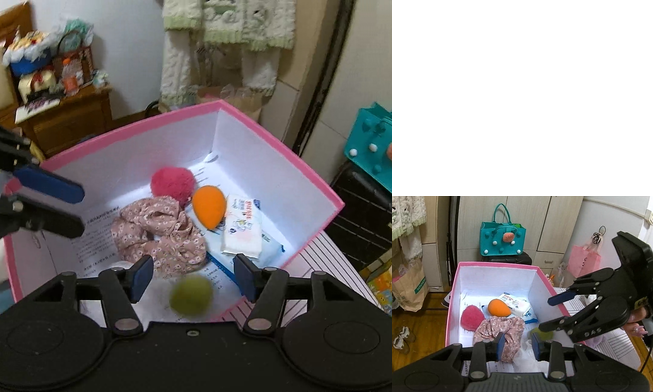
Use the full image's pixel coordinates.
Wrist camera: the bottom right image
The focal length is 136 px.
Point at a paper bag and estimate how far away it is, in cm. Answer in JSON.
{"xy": [408, 287], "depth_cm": 71.6}
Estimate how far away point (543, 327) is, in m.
0.209
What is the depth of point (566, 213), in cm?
95.4
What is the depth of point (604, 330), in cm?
13.0
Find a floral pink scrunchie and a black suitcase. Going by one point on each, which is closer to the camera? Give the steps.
Floral pink scrunchie: pixel (502, 326), depth ≈ 25.5 cm
Black suitcase: pixel (508, 259), depth ≈ 89.1 cm
Comparison: 25.5 < 89.1
Closer to the camera: floral pink scrunchie
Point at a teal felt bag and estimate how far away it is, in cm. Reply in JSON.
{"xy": [502, 241], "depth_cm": 81.0}
